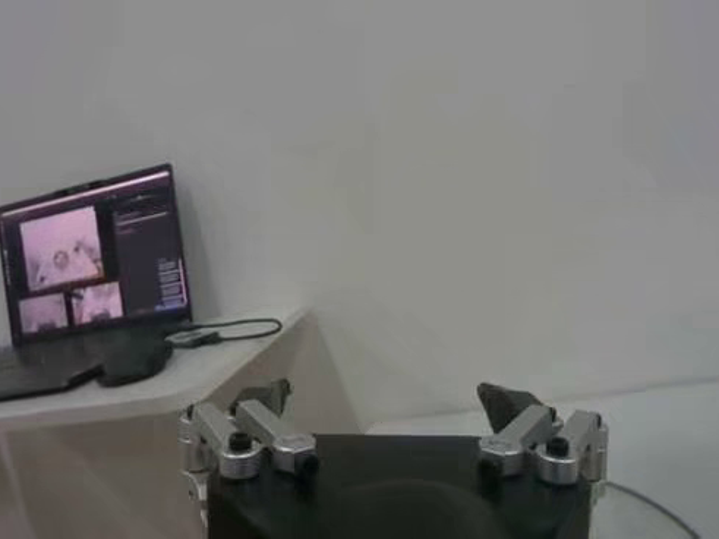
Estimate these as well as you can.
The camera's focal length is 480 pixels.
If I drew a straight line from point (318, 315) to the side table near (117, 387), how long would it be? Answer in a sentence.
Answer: From point (318, 315) to the side table near (117, 387) it is 13.3 in.
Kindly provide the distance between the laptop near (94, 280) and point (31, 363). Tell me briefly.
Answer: The laptop near (94, 280) and point (31, 363) are 7.2 in apart.
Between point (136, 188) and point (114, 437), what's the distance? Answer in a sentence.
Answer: The direct distance between point (136, 188) and point (114, 437) works out to 18.7 in.
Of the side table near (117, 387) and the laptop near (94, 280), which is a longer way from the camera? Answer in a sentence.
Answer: Between the side table near (117, 387) and the laptop near (94, 280), the more distant from the lens is the laptop.
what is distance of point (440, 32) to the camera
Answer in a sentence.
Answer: Judging by eye, point (440, 32) is 26.5 in from the camera.
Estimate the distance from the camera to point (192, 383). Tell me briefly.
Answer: The depth of point (192, 383) is 18.2 in.
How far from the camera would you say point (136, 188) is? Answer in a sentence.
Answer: From where the picture was taken, point (136, 188) is about 30.9 in away.
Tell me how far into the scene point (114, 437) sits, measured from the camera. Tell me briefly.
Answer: The range from the camera to point (114, 437) is 35.7 in.
